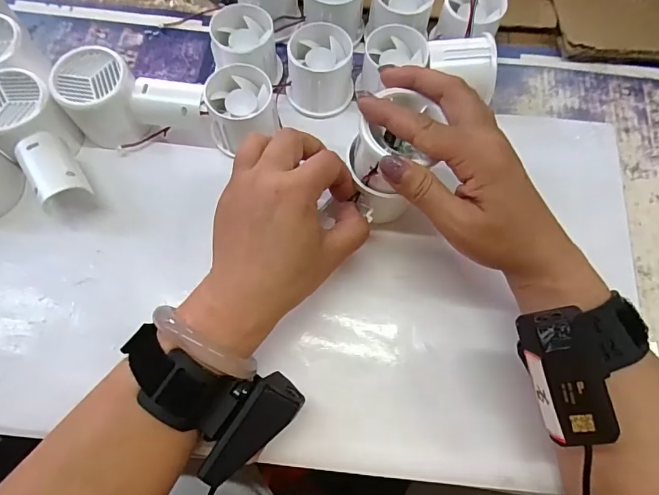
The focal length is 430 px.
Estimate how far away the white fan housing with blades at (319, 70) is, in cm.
35.9
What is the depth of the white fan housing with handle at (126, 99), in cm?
34.2
